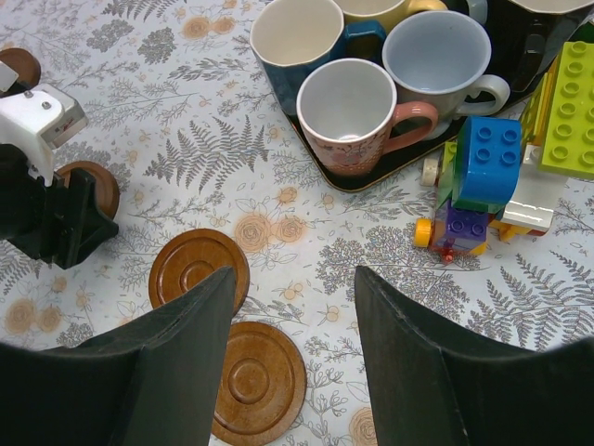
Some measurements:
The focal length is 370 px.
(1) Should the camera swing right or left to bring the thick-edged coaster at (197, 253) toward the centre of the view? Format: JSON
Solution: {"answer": "left"}
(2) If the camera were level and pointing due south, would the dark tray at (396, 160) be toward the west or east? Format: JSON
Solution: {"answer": "west"}
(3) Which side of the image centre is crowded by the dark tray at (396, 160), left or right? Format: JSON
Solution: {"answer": "right"}
